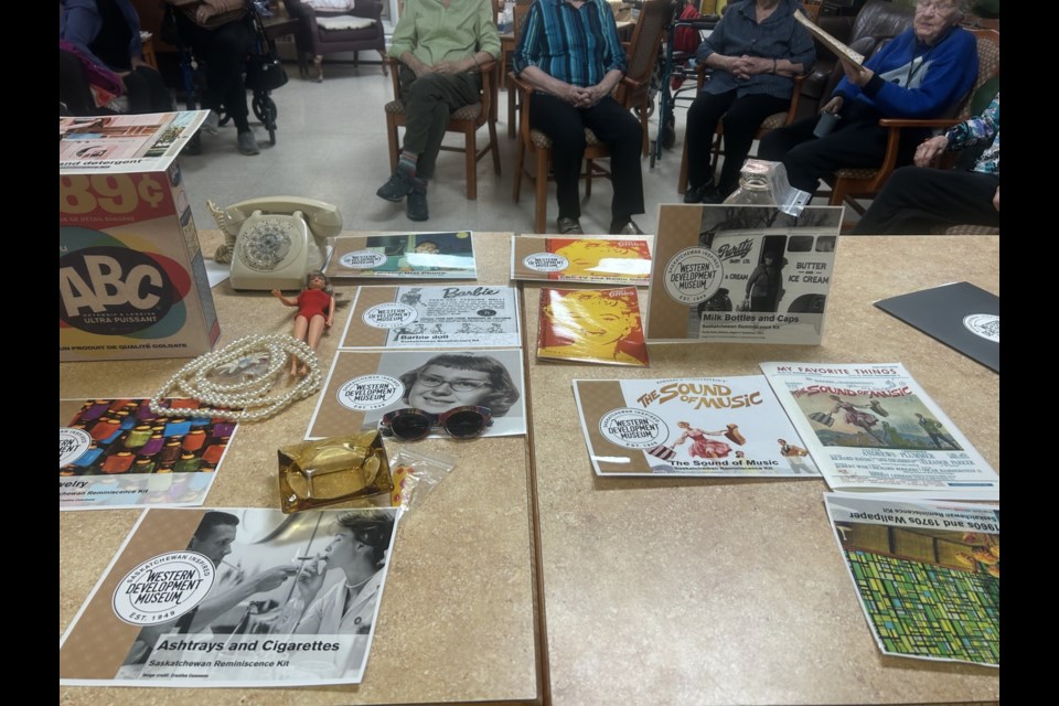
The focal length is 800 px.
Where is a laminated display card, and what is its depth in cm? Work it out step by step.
Pixel: (234, 600)
Edges: (65, 633), (386, 570)
Span in the image = √((386 - 65)² + (633 - 570)²) = 327 px
Physical span ≈ 27.4 cm
Distance from the camera = focal length · physical span / span in the image = 800 · 27.4 / 327 = 67.0 cm
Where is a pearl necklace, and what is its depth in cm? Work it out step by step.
Pixel: (247, 389)
Edges: (150, 403), (318, 363)
Span in the image = √((318 - 150)² + (403 - 363)²) = 173 px
Physical span ≈ 19.7 cm
Distance from the camera = focal length · physical span / span in the image = 800 · 19.7 / 173 = 91.1 cm
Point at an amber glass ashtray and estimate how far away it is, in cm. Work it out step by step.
Pixel: (332, 471)
Edges: (279, 483), (387, 459)
Span in the image = √((387 - 279)² + (483 - 459)²) = 111 px
Physical span ≈ 10.5 cm
Distance from the camera = focal length · physical span / span in the image = 800 · 10.5 / 111 = 75.7 cm
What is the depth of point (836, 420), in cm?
87.5
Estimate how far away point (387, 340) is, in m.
1.011
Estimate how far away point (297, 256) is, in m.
1.144
